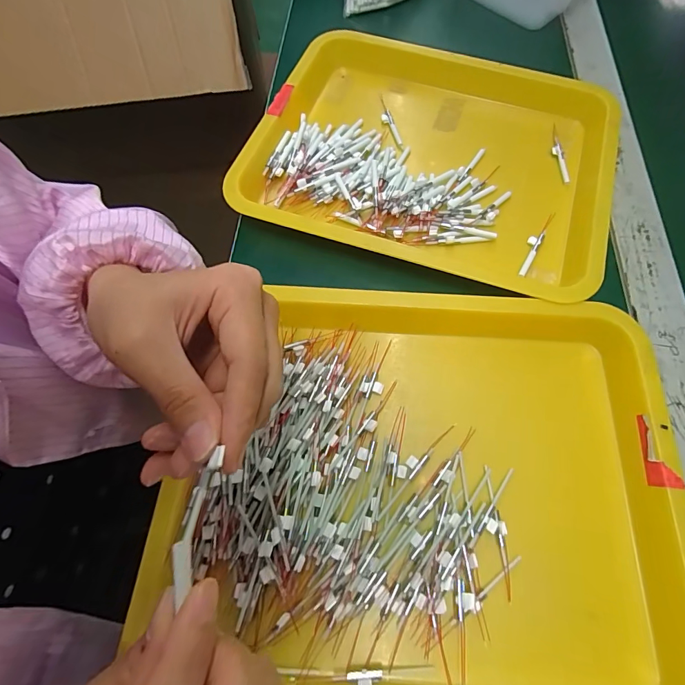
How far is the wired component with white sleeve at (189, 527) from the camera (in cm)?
14.7
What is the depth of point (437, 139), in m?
0.38
